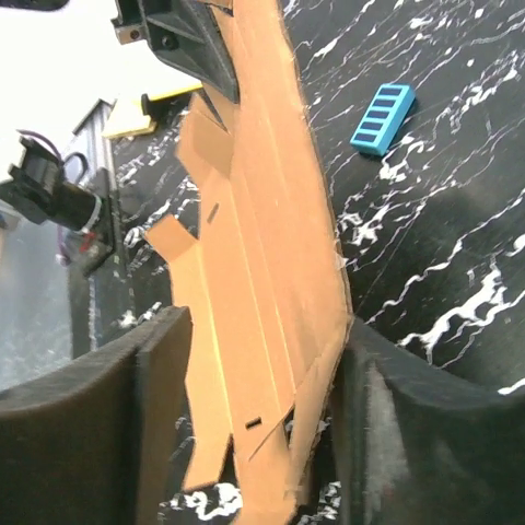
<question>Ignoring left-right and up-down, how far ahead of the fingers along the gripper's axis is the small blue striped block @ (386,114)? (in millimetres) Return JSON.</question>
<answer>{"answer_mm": 230}</answer>
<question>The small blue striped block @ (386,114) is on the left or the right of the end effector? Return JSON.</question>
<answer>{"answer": "right"}</answer>
